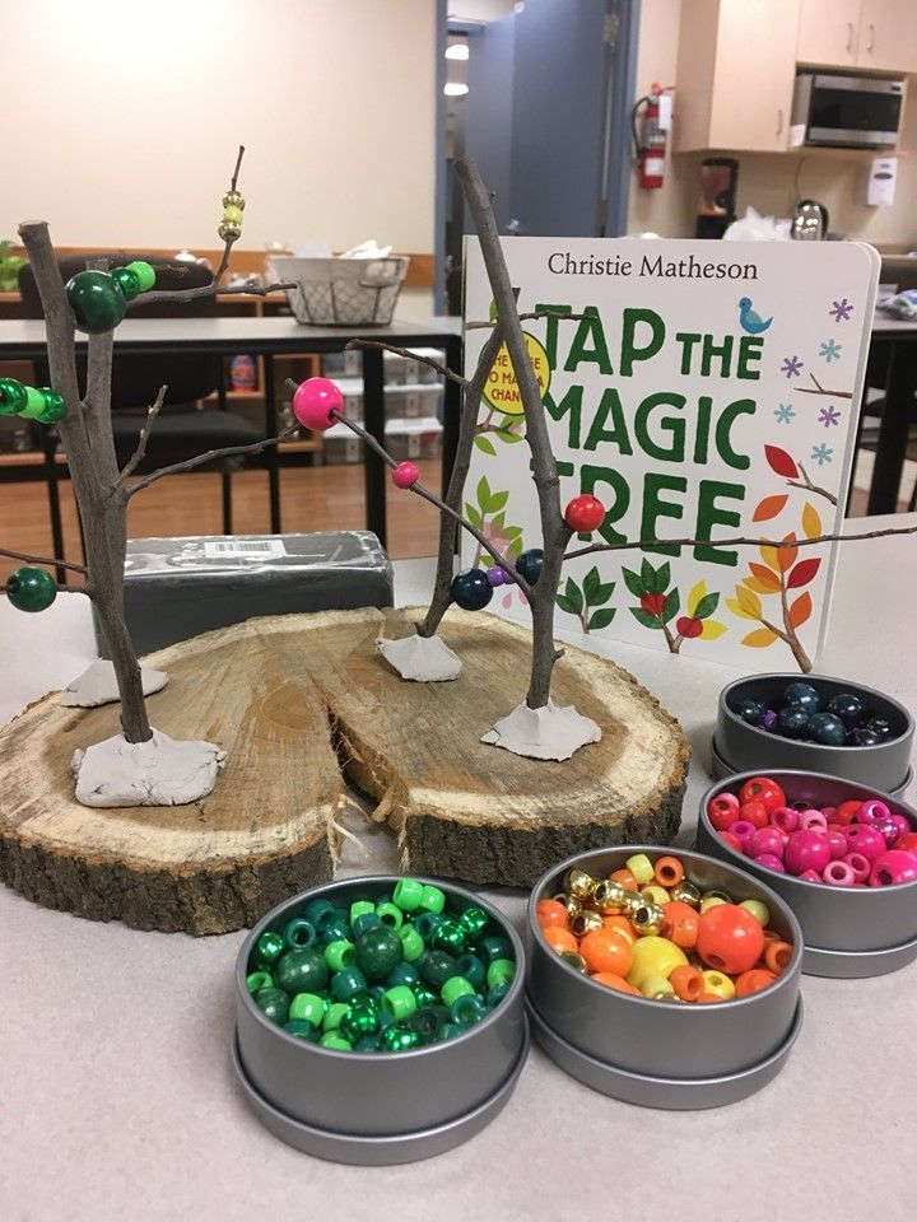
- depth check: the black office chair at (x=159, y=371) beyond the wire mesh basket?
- Yes.
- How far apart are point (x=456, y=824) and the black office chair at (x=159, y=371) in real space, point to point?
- It comes to 205 cm.
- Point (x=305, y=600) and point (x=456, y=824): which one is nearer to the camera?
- I'd say point (x=456, y=824).
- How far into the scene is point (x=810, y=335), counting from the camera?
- Roughly 165 cm from the viewpoint.
